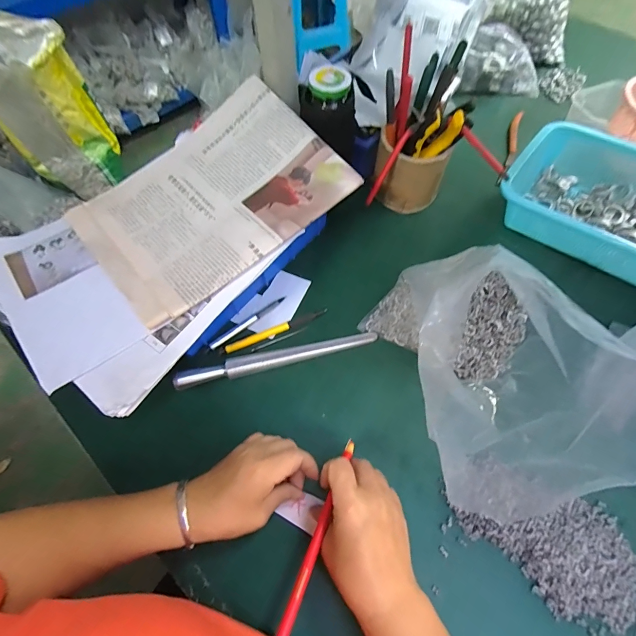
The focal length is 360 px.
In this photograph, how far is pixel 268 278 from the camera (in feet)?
1.605

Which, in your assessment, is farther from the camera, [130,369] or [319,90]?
[319,90]

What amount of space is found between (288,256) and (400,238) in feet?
0.547

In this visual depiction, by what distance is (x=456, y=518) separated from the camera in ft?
1.163

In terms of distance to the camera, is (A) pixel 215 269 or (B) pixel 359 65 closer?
(A) pixel 215 269

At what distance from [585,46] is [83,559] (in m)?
1.236

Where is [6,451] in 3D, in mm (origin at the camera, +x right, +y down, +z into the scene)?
(-961, 414, 1114)

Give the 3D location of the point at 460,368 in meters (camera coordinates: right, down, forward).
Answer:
(0.165, 0.059, 0.416)

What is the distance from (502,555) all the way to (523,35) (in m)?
0.842

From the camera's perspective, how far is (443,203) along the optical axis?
56.7 cm

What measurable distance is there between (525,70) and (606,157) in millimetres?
248

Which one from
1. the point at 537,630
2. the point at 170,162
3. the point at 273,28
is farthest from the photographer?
the point at 170,162

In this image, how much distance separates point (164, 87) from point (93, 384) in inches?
74.25

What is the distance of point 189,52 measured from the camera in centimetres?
171.3

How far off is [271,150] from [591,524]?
0.526 m

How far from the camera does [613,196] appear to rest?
52.7cm

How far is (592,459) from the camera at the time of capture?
25.9 centimetres

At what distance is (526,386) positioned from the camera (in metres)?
0.382

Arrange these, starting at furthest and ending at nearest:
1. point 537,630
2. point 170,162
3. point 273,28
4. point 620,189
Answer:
point 620,189 > point 170,162 > point 273,28 > point 537,630

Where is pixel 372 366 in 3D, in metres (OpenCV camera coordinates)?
(0.066, 0.059, 0.439)

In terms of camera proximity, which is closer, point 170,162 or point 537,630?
point 537,630

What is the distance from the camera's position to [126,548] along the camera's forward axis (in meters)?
0.284

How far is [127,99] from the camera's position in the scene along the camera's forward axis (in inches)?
66.67
